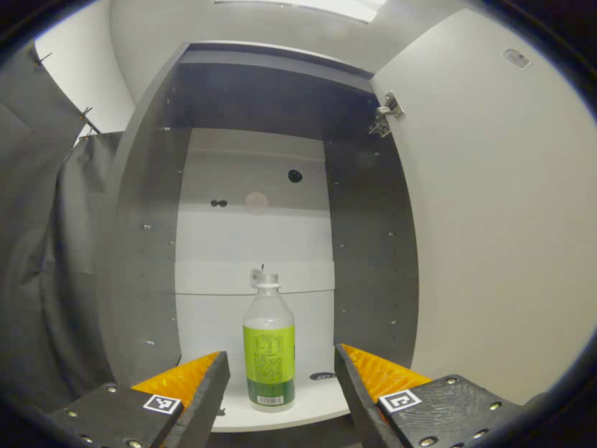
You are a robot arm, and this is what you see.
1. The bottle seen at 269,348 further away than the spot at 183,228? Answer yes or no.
no
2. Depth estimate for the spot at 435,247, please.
approx. 26.4 cm
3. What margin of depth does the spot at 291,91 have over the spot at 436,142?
approx. 13.5 cm
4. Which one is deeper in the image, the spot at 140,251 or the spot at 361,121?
the spot at 361,121
